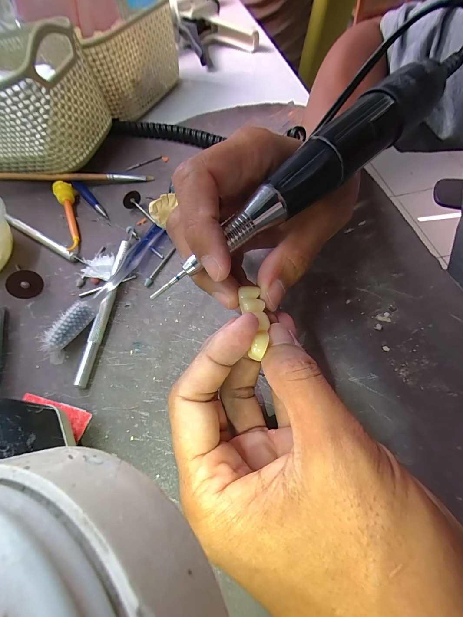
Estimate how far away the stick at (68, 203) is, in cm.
25.2
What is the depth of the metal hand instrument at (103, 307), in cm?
19.7
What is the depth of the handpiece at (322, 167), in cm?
12.9
